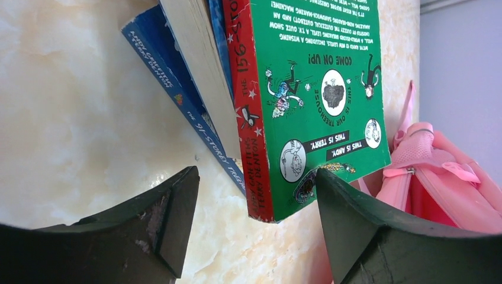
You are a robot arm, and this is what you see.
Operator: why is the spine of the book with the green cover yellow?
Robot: its spine is actually red, not yellow.
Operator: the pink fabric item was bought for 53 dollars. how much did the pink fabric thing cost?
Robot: the pink fabric item cost 53 dollars.
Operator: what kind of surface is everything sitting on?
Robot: a shiny beige, stone-like floor
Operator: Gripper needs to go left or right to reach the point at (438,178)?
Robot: right
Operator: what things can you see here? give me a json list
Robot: ["green book with a red spine", "blue books", "book with a pale cover or page edges", "pink fabric item", "black gripper fingers"]
